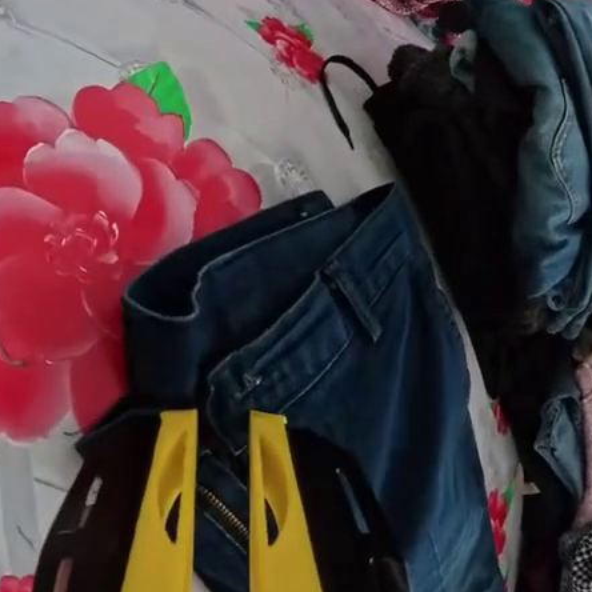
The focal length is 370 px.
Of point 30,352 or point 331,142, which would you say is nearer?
point 30,352

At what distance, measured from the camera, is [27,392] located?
13.0 centimetres

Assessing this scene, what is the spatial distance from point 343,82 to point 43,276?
35.1 centimetres

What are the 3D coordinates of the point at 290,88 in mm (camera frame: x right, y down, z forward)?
(1, -180, 310)

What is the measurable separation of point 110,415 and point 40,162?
134 mm

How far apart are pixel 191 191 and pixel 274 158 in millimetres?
80

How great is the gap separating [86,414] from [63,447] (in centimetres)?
1.9

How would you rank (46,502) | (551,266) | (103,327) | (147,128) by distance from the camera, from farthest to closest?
(551,266)
(147,128)
(103,327)
(46,502)

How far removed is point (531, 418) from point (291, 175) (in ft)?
1.477

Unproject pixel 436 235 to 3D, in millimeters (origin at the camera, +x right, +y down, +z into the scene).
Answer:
(146, -68, 388)

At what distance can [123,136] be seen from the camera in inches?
7.66

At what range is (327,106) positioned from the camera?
339mm

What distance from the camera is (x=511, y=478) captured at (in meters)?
0.491

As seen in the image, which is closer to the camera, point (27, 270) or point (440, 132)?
point (27, 270)

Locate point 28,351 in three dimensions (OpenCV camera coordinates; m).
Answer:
(-0.116, 0.018, 0.135)

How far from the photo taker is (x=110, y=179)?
0.183 meters

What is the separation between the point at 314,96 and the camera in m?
0.330

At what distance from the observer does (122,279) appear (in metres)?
0.173

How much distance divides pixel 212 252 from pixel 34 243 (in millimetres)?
93

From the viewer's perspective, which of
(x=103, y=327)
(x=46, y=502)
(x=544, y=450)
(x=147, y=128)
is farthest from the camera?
(x=544, y=450)

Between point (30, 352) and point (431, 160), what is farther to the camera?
point (431, 160)

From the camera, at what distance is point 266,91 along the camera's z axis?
28.7 centimetres

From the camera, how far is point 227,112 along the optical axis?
252 mm
